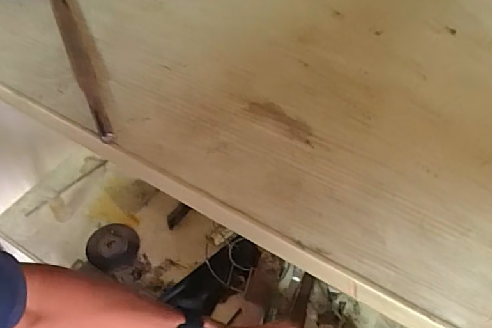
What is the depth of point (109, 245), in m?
0.787
